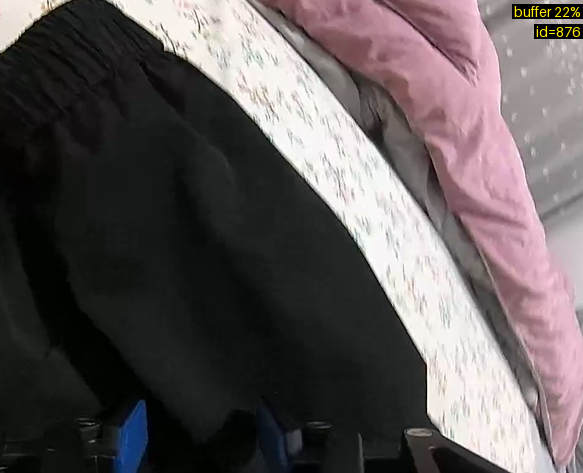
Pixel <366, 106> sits 0.705 meters from the camera.
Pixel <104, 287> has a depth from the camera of 0.145 meters.
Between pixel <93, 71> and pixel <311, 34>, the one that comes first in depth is pixel <93, 71>.
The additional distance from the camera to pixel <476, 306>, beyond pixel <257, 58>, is 0.345 meters.
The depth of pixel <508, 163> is 0.768 meters.
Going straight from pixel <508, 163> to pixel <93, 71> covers 0.778 meters.
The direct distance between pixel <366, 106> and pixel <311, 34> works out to 0.141 meters.
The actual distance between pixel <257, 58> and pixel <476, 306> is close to 0.601 meters.
